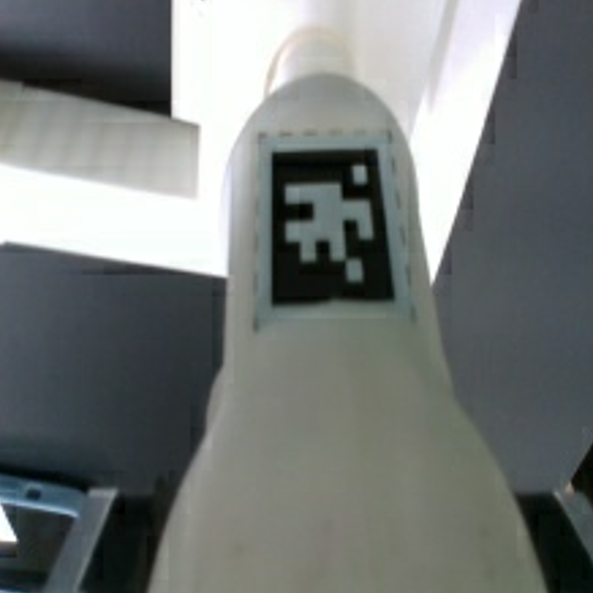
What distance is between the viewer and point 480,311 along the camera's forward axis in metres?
0.24

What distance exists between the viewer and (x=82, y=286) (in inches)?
8.67

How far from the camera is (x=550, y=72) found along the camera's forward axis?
180 millimetres

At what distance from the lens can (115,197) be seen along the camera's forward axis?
0.530 feet

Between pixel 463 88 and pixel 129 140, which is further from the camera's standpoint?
pixel 129 140

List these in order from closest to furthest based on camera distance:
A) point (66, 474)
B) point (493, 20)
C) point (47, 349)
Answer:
point (493, 20) → point (47, 349) → point (66, 474)

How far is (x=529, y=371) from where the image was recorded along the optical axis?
0.849ft

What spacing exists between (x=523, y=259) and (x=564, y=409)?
93 mm

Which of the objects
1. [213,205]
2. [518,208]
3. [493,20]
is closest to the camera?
[493,20]

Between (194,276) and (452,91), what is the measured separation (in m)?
0.13

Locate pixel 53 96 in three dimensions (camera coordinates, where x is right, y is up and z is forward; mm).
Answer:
(-97, 45, 173)

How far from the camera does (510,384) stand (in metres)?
0.26

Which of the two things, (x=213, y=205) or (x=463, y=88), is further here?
(x=213, y=205)

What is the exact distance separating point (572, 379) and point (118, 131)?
266 mm

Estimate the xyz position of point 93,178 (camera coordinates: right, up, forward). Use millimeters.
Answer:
(-74, 24, 160)

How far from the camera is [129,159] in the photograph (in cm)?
16.6

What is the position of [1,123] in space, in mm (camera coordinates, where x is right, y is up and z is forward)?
(-111, 37, 163)

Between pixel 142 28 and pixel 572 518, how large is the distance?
16.1 cm

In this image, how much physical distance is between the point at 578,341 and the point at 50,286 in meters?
0.29

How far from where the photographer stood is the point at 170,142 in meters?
0.17

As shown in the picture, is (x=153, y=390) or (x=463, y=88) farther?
(x=153, y=390)

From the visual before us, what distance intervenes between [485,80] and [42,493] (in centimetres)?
28.9

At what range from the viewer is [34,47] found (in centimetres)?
16.6
